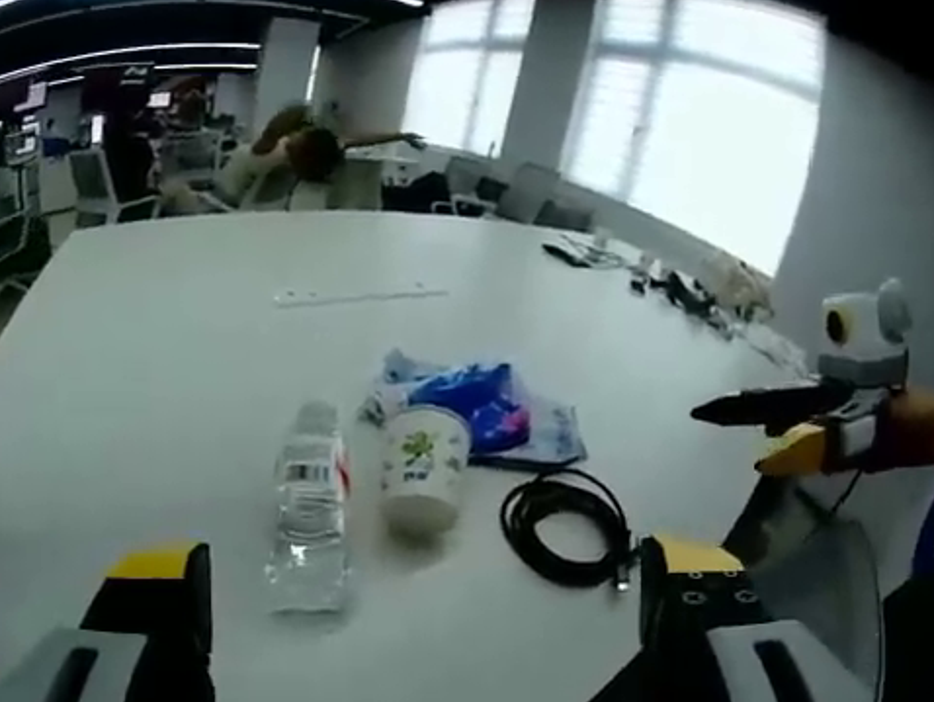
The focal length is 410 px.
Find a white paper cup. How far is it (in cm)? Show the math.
Location: (426, 437)
Endpoints: (419, 537), (430, 406)
Size in the image = sqrt((430 - 419)^2 + (537 - 406)^2) = 131 px
Real size: about 10.0 cm
Depth = focal length * real size / size in the image = 410 * 10.0 / 131 = 31.3 cm
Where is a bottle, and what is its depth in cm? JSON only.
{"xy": [305, 571], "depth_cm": 24.4}
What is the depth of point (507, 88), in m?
2.937
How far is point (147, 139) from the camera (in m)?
1.685
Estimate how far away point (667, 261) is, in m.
2.138
